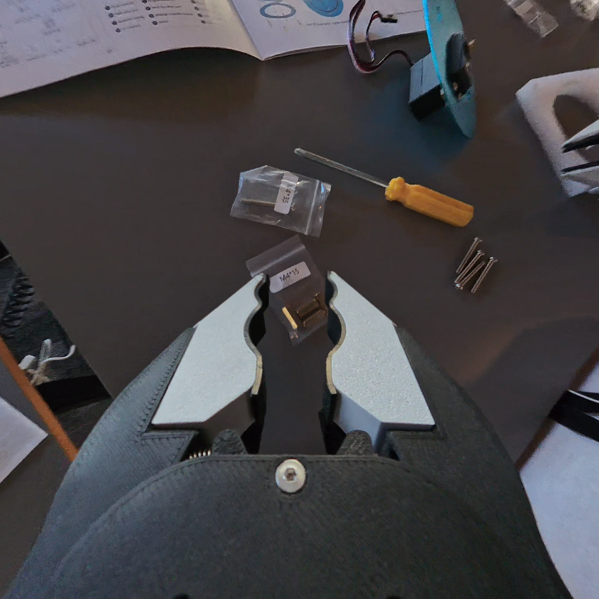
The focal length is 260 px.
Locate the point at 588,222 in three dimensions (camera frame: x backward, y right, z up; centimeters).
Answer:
(-24.2, 27.5, 7.3)

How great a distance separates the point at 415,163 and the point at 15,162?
270 mm

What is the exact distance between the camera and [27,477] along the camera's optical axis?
1.549ft

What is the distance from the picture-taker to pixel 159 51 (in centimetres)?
16.5

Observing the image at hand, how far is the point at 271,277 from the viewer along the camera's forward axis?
166 mm

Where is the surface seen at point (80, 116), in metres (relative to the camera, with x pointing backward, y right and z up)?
(-0.160, -0.138, 0.115)

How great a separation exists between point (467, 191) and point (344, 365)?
0.221m

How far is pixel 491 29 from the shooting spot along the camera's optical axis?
268 mm

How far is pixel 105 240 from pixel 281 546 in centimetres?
17.1

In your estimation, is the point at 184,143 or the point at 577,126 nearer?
the point at 184,143

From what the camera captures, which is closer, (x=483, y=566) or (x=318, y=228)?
(x=483, y=566)

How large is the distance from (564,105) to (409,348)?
373mm

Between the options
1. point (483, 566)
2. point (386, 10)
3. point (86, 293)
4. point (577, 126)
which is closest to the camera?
point (483, 566)

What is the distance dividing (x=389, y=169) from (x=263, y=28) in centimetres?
15.1

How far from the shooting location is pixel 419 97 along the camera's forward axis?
0.202 metres

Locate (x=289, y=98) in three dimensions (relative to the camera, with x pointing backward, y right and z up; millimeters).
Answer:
(-197, -8, 155)

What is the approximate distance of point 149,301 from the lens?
0.148 meters

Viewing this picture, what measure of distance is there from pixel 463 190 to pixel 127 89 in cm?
26.3

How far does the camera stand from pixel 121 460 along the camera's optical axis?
0.057 m

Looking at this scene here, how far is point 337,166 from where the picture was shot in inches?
7.27

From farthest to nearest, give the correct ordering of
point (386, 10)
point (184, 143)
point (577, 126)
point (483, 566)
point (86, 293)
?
1. point (577, 126)
2. point (386, 10)
3. point (184, 143)
4. point (86, 293)
5. point (483, 566)

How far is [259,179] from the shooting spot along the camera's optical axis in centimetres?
17.1

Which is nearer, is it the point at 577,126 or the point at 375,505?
the point at 375,505
